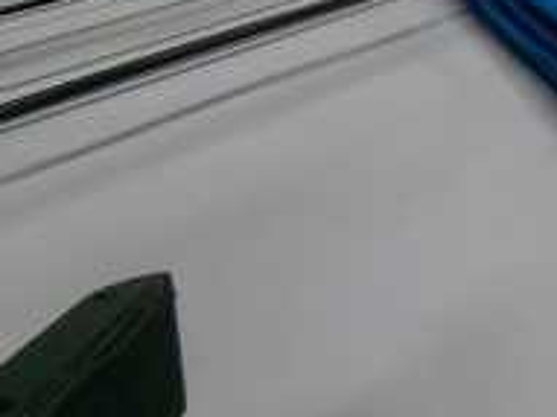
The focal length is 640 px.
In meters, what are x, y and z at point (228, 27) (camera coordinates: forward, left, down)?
(0.250, 0.017, -0.067)

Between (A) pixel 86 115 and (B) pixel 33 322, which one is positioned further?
(A) pixel 86 115

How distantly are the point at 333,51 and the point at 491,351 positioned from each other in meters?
0.132

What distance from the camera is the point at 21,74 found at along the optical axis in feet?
0.754

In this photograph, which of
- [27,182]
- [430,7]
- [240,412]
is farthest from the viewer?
[430,7]

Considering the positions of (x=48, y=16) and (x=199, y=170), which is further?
(x=48, y=16)

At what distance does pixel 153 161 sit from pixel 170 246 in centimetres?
3.4

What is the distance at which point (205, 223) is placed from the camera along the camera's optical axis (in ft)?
0.614

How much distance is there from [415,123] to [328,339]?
89 mm

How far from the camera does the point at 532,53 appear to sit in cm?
22.9

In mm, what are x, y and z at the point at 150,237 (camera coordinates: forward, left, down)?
(184, 35, 8)

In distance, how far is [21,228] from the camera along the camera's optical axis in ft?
0.611

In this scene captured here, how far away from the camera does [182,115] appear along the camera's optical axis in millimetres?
217

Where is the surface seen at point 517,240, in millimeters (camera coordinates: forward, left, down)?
(181, -71, 9)

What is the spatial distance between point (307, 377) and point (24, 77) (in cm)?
14.4

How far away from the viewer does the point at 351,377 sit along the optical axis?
15.3 centimetres

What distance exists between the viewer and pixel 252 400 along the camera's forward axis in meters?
0.150

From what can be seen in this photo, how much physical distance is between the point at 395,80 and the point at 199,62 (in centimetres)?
6.9

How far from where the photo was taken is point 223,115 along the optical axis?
0.217 meters

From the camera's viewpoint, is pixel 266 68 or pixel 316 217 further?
pixel 266 68

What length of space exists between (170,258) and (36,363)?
0.342 feet

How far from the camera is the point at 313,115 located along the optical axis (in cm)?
21.7

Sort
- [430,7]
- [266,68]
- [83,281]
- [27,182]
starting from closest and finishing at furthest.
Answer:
[83,281] < [27,182] < [266,68] < [430,7]
